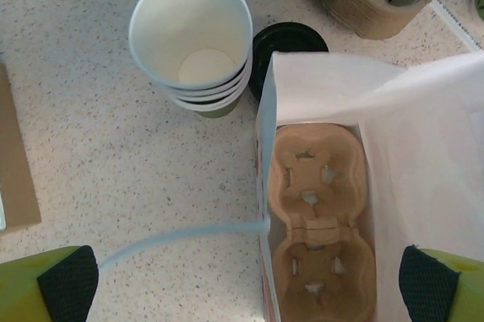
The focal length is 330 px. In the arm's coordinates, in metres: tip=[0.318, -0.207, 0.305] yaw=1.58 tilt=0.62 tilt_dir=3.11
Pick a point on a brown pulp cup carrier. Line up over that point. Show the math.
Brown pulp cup carrier: at (324, 276)
Spot straight below the gripper: (242, 209)
Gap right in the picture ≈ 0.090 m
Gap up in the picture ≈ -0.073 m
Picture right, in the arm's axes = (cos(yaw), sin(yaw)) = (cos(1.58), sin(1.58)) = (-0.009, 1.000)
Picture up, in the arm's axes = (-sin(yaw), cos(yaw)) = (-1.000, -0.009)
Move = gap right · picture right + gap up · picture up = 0.090 · (-0.009, 1.000) + (-0.073) · (-1.000, -0.009) = (0.072, 0.091) m
Goal = tip + move = (0.318, -0.207) + (0.072, 0.091) = (0.390, -0.116) m
Length of the move = √(0.072² + 0.091²) = 0.116 m
Lined up already (within 0.02 m)? 0.116 ≥ 0.02, so no
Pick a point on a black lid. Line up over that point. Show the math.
Black lid: at (285, 36)
Spot straight below the gripper: (242, 209)
Gap right in the picture ≈ 0.047 m
Gap up in the picture ≈ 0.188 m
Picture right, in the arm's axes = (cos(yaw), sin(yaw)) = (cos(1.58), sin(1.58)) = (-0.009, 1.000)
Picture up, in the arm's axes = (-sin(yaw), cos(yaw)) = (-1.000, -0.009)
Move = gap right · picture right + gap up · picture up = 0.047 · (-0.009, 1.000) + 0.188 · (-1.000, -0.009) = (-0.188, 0.045) m
Goal = tip + move = (0.318, -0.207) + (-0.188, 0.045) = (0.130, -0.162) m
Length of the move = √((-0.188)² + 0.045²) = 0.193 m
Lined up already (within 0.02 m)? 0.193 ≥ 0.02, so no
